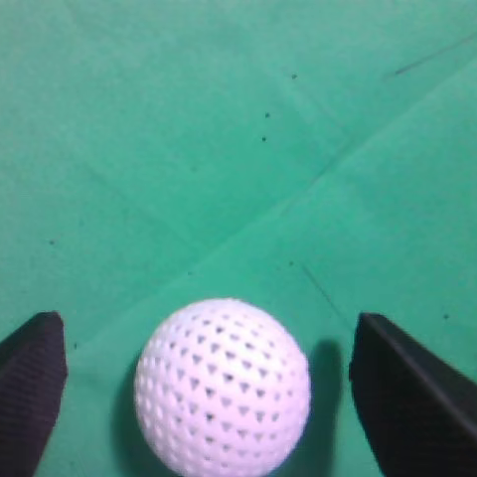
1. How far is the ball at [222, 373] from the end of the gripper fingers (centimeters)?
2.6 centimeters.
